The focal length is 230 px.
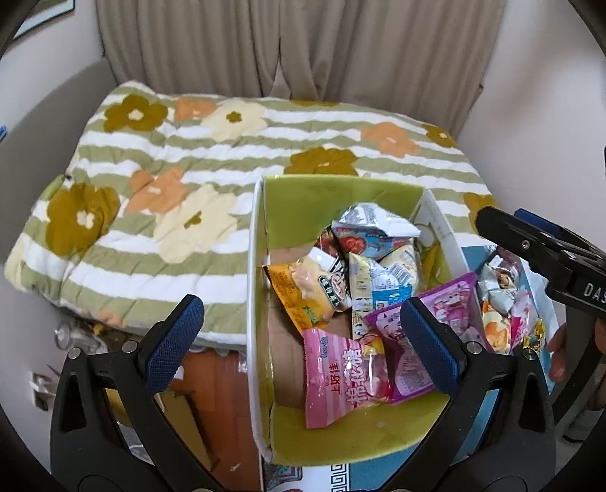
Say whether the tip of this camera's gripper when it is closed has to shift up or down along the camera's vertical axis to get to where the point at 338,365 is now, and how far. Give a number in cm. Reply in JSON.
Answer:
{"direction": "down", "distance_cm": 10.7}

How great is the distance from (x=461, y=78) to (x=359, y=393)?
4.955 feet

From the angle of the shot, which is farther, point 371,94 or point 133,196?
point 371,94

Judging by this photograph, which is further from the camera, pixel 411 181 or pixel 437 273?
pixel 411 181

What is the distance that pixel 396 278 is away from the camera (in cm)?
26.3

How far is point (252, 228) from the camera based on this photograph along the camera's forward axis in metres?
0.228

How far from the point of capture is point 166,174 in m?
0.663

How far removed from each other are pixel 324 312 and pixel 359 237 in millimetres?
98

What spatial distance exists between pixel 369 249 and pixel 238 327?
1.047 feet

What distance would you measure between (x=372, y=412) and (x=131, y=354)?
275 millimetres

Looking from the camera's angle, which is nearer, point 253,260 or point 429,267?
point 253,260

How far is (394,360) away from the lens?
0.736ft

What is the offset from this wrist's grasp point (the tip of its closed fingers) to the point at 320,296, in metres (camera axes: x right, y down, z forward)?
(0.020, 0.036, 0.117)

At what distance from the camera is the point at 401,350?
214 millimetres

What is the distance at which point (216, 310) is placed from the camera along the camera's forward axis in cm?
45.4

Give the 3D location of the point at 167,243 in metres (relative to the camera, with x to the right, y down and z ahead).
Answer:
(-0.347, 0.029, 0.528)

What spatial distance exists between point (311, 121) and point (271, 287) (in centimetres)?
82.1

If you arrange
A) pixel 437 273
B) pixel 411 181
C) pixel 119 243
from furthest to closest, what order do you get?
pixel 411 181 > pixel 119 243 > pixel 437 273

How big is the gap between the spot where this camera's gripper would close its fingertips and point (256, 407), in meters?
0.102

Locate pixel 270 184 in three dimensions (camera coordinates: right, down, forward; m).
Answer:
(-0.039, -0.058, 0.278)

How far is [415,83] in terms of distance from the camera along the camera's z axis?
1006 mm

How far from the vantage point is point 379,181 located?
30.5 centimetres

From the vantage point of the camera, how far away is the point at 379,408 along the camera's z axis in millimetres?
218

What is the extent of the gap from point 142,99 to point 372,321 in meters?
1.154

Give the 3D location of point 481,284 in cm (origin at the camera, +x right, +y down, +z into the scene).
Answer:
(31.4, 9.1, 31.3)

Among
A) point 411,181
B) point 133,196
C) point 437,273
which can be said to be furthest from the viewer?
point 411,181

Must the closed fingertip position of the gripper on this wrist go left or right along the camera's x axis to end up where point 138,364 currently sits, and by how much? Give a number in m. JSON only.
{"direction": "left", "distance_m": 0.055}
